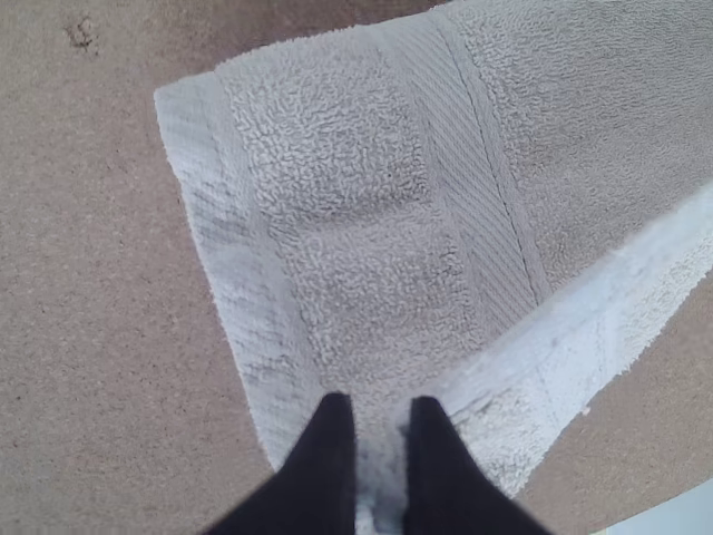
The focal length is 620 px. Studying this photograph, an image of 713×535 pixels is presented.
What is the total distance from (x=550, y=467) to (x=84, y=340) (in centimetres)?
19.0

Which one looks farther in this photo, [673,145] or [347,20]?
[347,20]

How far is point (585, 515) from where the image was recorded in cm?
24.3

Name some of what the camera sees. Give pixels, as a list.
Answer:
- towel (323,178)

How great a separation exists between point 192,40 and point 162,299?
0.09 m

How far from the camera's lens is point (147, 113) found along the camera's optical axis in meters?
0.19

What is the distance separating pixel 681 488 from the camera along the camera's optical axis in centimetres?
25.2

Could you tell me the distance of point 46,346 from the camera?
19.5 centimetres

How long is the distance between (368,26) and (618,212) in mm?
97

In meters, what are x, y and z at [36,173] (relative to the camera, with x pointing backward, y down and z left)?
(-0.185, -0.038, 0.126)

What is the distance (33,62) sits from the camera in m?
0.18

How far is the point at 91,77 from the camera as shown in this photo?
184 mm

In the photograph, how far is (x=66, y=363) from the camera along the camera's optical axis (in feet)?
0.65

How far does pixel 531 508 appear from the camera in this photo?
238mm

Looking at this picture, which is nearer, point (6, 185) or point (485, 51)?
point (485, 51)

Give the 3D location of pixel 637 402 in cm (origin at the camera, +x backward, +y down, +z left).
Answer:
(-23.7, 5.3, -10.8)

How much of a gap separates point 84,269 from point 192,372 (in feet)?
0.18
